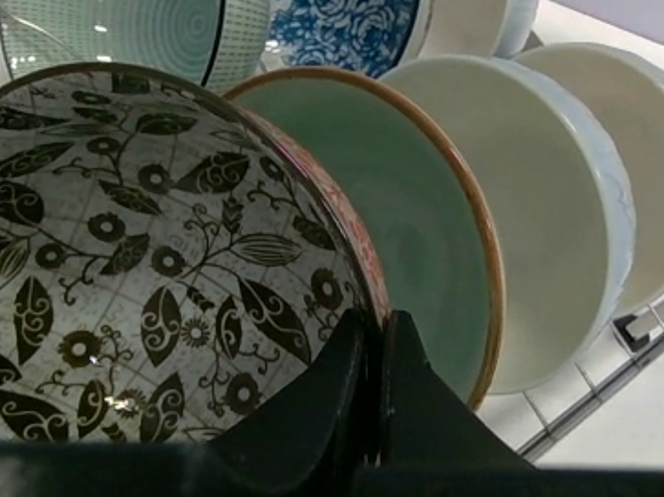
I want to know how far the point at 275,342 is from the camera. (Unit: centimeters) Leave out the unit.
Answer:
18.3
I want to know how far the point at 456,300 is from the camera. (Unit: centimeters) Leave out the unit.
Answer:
18.5
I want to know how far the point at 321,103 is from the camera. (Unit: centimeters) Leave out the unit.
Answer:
19.4
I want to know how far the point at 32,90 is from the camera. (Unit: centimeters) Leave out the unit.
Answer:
15.8
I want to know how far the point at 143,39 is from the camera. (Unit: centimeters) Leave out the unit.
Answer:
28.9
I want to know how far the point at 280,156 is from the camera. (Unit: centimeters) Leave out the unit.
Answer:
14.7
